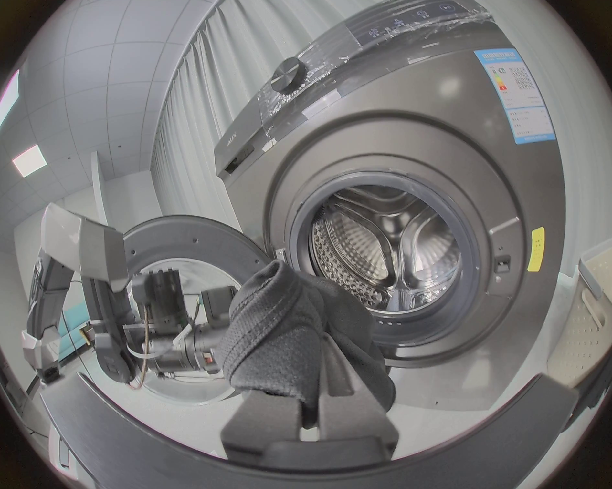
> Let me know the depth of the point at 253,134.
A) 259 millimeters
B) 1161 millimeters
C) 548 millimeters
A
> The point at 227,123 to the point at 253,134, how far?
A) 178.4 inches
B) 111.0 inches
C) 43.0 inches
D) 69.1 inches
C
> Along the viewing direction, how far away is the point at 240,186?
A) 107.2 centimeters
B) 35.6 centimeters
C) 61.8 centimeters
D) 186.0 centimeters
B
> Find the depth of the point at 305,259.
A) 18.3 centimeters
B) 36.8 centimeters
B
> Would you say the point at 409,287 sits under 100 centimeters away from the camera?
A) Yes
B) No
A
